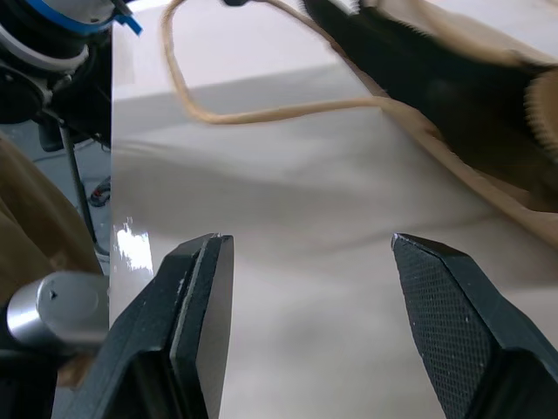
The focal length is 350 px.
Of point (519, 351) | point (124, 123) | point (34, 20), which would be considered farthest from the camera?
point (124, 123)

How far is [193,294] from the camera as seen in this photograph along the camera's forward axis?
0.215ft

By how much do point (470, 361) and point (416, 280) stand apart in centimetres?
2.6

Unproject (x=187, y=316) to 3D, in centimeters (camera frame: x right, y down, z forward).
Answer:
(-1.5, 1.9, 6.1)

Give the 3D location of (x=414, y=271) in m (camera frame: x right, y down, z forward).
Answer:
(0.036, 0.016, 0.088)

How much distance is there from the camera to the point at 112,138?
0.324 m

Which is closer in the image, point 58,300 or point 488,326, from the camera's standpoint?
point 488,326

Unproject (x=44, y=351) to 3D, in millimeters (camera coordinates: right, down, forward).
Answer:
(-223, 138, 331)

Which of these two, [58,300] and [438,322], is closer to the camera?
[438,322]

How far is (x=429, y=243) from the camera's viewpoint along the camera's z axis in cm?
8.7

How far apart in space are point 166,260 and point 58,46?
0.227 metres

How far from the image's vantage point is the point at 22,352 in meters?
0.321

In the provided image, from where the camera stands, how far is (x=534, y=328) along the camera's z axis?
6.0cm

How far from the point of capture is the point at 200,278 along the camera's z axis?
6.9cm

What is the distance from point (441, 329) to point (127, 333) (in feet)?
0.206

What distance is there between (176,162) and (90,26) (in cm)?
10.9

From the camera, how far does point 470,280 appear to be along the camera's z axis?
2.72 inches

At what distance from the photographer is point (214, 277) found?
70mm

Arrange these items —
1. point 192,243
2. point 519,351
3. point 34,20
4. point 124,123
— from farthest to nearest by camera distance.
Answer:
point 124,123
point 34,20
point 192,243
point 519,351

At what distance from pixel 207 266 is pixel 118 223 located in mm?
214

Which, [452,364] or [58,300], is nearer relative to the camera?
[452,364]

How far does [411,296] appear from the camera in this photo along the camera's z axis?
90 millimetres

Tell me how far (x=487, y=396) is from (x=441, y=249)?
0.103 feet
